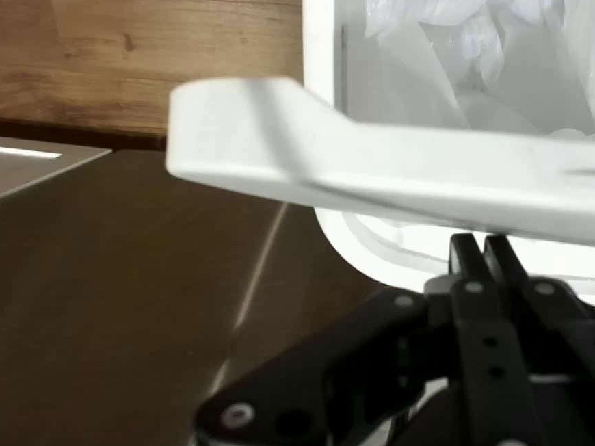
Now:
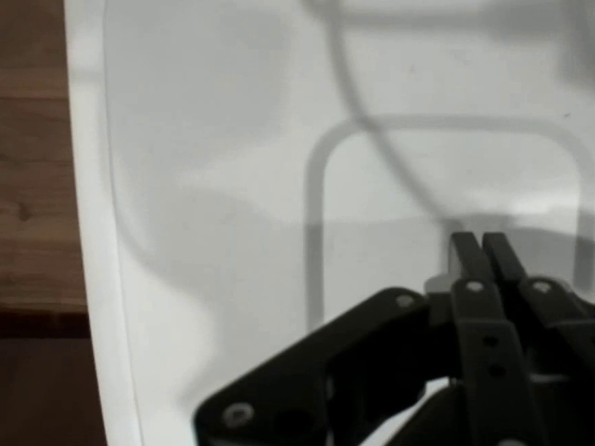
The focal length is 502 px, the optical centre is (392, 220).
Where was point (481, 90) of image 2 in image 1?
out of view
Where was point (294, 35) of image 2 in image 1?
out of view
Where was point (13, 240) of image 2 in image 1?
[120, 69]
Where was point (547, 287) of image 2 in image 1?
on the gripper
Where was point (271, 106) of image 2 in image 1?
out of view
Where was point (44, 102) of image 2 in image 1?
out of view
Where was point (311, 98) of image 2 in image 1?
out of view
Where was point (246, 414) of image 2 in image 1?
on the gripper
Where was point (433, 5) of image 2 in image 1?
out of view
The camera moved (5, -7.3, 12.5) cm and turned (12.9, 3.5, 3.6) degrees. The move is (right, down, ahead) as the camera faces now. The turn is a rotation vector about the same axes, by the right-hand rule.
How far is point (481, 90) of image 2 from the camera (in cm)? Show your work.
Same point in image 1: out of view, so can't triangulate
Depth ≈ 18.2 cm
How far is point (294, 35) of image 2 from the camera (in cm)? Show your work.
Same point in image 1: out of view, so can't triangulate
Depth ≈ 18.3 cm
